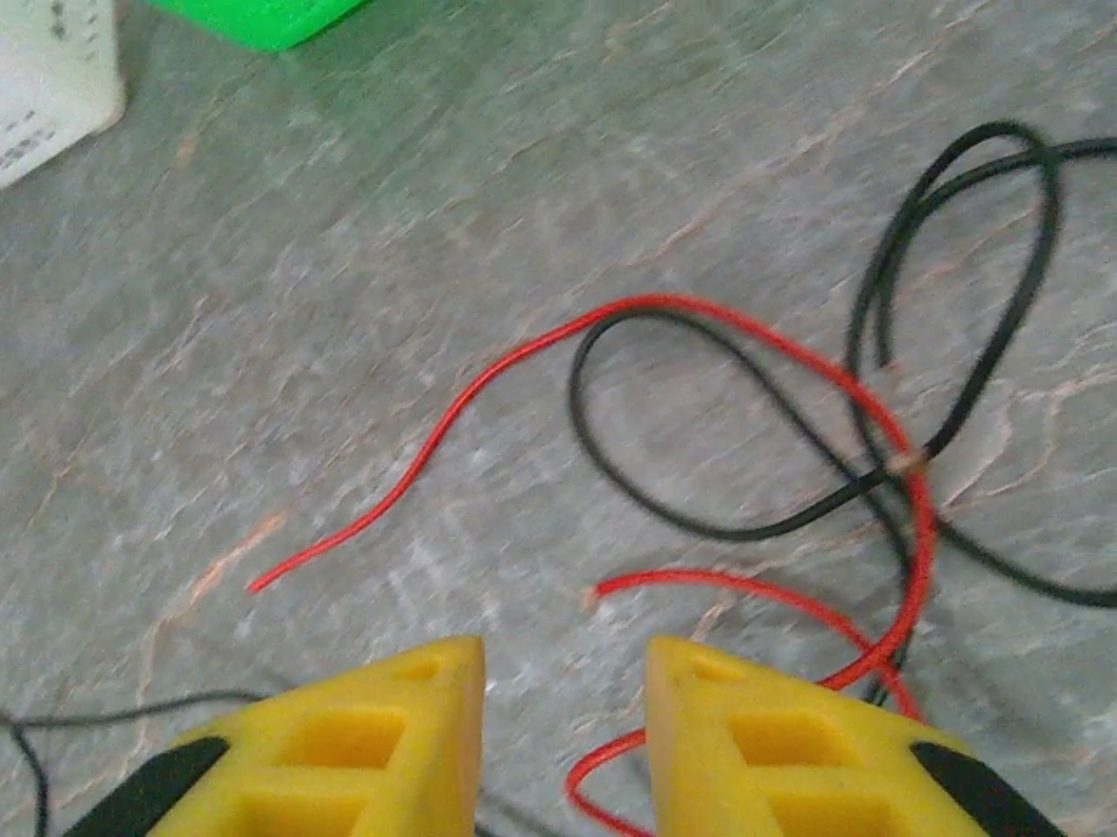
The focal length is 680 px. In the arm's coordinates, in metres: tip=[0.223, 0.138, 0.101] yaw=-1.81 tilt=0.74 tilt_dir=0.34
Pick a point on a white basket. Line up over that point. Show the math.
White basket: pixel (60, 79)
Spot straight below the gripper: (724, 597)
Offset right in the picture ≈ -0.250 m
Offset up in the picture ≈ 0.195 m
Picture right, in the arm's axes = (cos(yaw), sin(yaw)) = (cos(-1.81), sin(-1.81)) = (-0.237, -0.972)
Picture up, in the arm's axes = (-sin(yaw), cos(yaw)) = (0.972, -0.237)
Move = offset right × picture right + offset up × picture up = -0.250 × (-0.237, -0.972) + 0.195 × (0.972, -0.237) = (0.249, 0.197) m
Target = tip + move = (0.223, 0.138) + (0.249, 0.197) = (0.472, 0.335) m
Distance to move = √(0.249² + 0.197²) = 0.318 m
Already lined up (within 0.02 m)? 0.318 ≥ 0.02, so no
